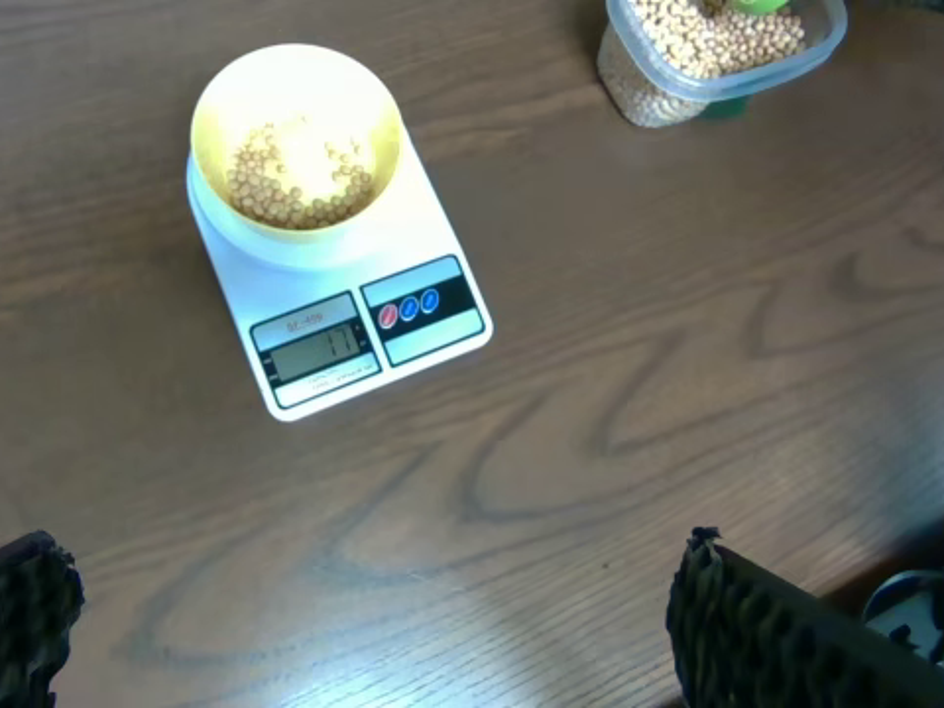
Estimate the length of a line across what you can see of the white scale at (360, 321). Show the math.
Physical size ≈ 15.0 cm
Edges: (225, 295), (443, 211)
Apparent size = √((443 − 225)² + (295 − 211)²) = 234 px
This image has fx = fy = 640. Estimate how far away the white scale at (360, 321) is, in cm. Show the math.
Distance = focal length × physical size ÷ apparent size = 640 × 15.0 ÷ 234 = 41.0 cm
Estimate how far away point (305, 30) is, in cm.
47.2
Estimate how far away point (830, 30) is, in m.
0.432
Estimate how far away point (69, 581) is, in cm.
9.5
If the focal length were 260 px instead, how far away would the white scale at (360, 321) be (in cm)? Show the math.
Distance = focal length × physical size ÷ apparent size = 260 × 15.0 ÷ 234 = 16.7 cm
